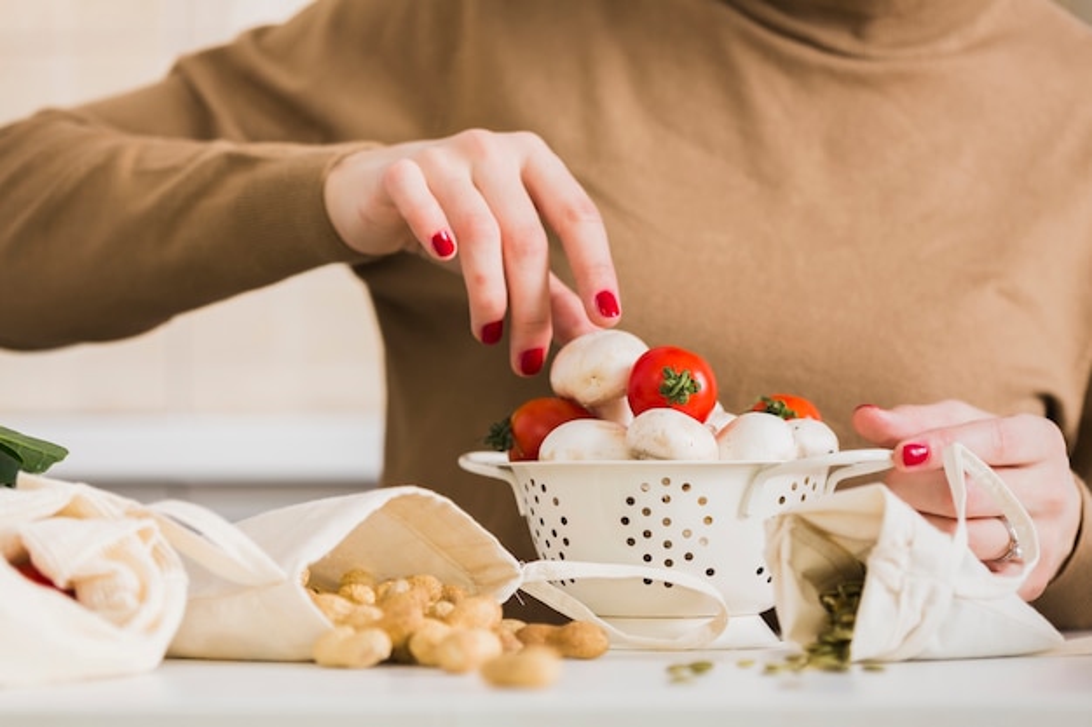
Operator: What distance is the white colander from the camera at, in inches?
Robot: 42.1 inches
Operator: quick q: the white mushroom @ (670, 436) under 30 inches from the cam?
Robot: no
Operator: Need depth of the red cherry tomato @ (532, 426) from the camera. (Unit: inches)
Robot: 45.5 inches
